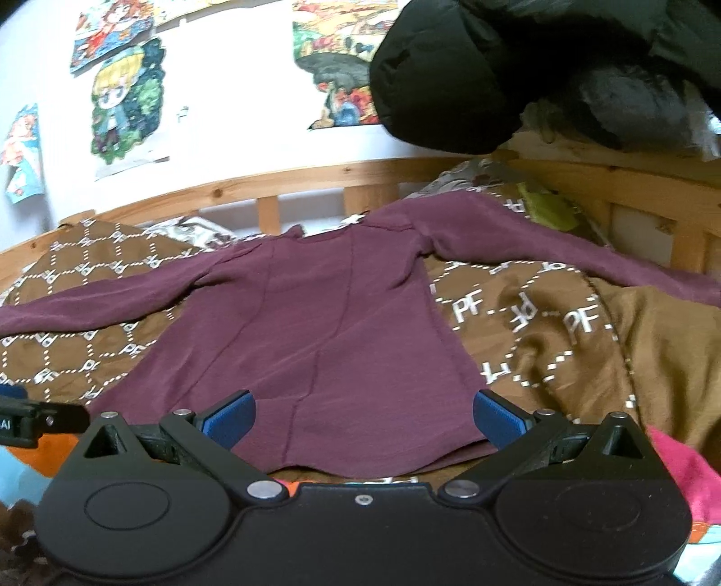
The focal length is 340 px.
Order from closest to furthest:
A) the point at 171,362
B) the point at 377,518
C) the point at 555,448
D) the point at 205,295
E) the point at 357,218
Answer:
the point at 377,518 < the point at 555,448 < the point at 171,362 < the point at 205,295 < the point at 357,218

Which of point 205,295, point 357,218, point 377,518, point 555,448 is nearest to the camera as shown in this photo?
point 377,518

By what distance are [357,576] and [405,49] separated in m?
0.531

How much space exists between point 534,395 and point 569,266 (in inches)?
5.56

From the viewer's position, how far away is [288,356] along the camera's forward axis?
13.59 inches

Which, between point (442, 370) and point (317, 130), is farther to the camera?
point (317, 130)

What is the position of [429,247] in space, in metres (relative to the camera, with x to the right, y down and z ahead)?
(0.087, -0.087, 0.447)

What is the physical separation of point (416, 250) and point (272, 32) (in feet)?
2.150

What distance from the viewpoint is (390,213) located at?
535mm

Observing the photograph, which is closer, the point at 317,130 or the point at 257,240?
the point at 257,240

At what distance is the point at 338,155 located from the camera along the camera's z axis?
712mm

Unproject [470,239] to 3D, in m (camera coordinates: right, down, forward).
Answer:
(0.137, -0.094, 0.418)

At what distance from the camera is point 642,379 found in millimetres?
156

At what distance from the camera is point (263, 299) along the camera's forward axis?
1.476 ft

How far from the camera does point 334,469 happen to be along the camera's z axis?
0.682 feet

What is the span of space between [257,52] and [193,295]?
1.954ft

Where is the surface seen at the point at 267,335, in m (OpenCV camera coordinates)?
(-0.115, 0.028, 0.387)

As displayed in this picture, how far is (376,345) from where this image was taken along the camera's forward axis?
1.065 ft

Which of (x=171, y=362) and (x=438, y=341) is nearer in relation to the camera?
(x=438, y=341)

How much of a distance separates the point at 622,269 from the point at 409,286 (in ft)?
0.844

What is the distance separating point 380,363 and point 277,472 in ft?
0.445

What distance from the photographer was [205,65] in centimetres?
58.0

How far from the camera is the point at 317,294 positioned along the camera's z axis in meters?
0.449
